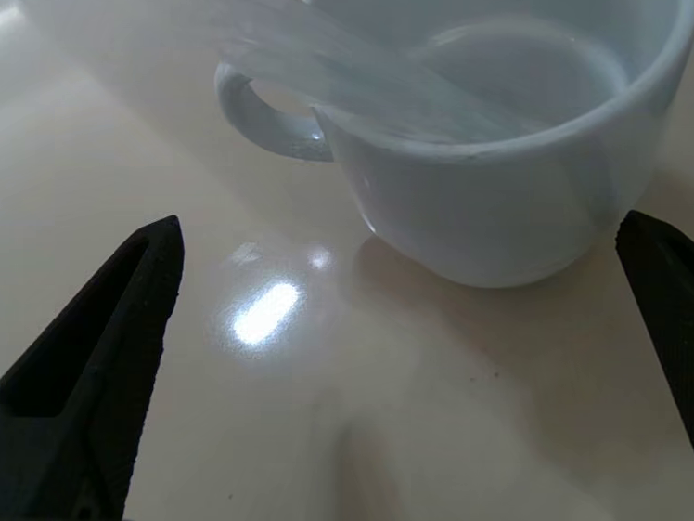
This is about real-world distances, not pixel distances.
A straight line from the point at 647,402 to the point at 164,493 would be 131 millimeters long.
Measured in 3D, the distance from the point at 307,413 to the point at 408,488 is 35 millimeters.
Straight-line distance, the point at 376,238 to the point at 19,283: 136 millimeters.
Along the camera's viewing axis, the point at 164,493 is 170 millimeters out.
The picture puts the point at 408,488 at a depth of 152 millimeters.
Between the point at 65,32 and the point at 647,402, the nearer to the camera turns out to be the point at 647,402.
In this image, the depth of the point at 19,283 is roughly 224 millimeters.
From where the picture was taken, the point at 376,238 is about 190 millimeters away.
